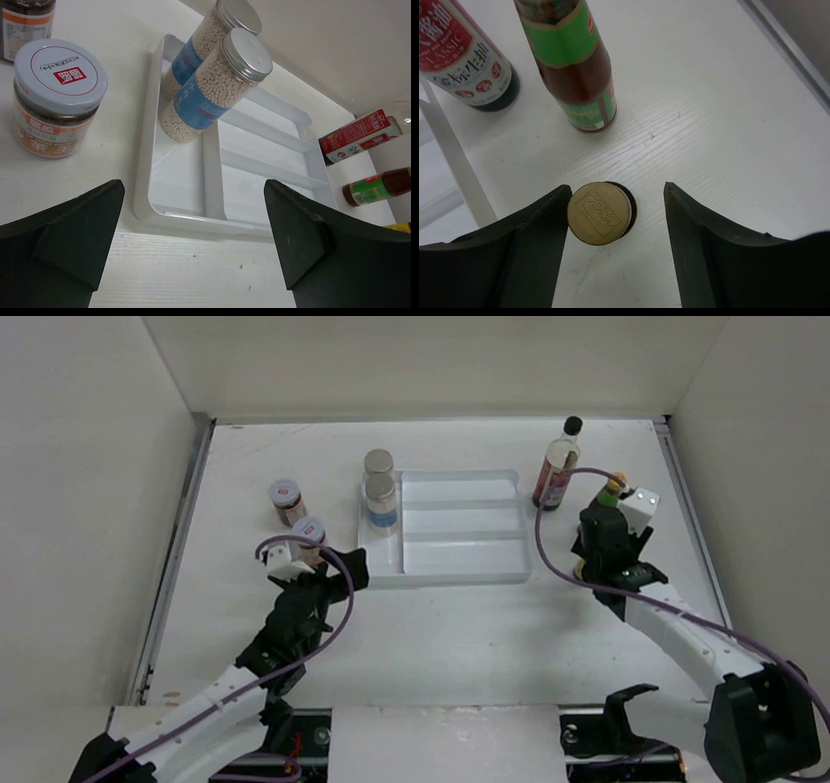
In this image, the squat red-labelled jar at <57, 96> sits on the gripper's left.
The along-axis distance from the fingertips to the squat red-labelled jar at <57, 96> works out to 6.1 centimeters.
